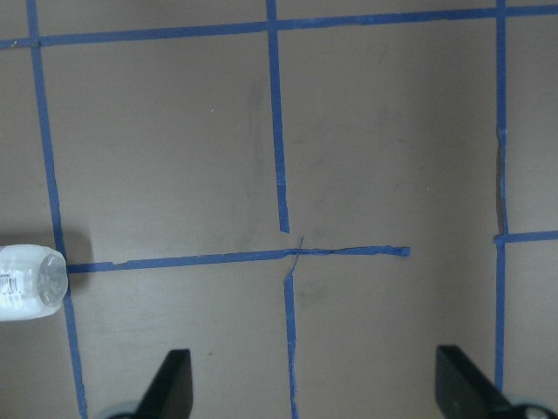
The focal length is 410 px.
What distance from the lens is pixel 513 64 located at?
41.9 cm

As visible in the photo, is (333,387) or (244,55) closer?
(244,55)

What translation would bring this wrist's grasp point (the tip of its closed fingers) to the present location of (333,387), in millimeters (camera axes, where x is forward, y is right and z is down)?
(306, 49, 145)

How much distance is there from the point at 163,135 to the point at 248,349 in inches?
9.94

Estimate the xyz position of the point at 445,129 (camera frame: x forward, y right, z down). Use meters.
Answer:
(0.427, 0.175, -0.086)

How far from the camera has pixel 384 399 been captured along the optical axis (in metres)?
0.470

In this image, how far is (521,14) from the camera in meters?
0.412

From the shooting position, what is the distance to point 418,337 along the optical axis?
0.460m

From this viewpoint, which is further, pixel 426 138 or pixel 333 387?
pixel 333 387

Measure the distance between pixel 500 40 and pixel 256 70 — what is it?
253 mm

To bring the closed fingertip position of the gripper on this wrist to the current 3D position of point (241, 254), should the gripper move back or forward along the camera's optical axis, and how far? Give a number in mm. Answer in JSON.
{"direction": "forward", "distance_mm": 281}

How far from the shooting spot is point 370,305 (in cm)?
45.3

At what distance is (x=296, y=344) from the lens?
458 millimetres

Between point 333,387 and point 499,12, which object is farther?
point 333,387

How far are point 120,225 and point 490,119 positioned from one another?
0.409m

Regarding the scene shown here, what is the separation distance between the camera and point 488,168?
43.4 cm

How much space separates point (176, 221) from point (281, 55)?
0.671ft

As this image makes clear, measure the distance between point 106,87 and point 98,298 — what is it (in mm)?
226

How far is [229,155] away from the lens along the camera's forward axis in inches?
16.78

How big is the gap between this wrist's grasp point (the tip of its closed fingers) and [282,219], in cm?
28.1

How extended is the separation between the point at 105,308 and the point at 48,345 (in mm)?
79

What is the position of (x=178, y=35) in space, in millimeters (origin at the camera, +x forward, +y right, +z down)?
(408, -103, -177)

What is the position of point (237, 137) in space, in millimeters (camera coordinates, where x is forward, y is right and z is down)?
(424, -45, -77)

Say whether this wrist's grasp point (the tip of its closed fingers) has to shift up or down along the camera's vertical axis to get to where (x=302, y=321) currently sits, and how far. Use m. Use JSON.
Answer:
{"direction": "down", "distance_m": 0.066}

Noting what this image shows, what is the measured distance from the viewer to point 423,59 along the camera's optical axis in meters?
0.417
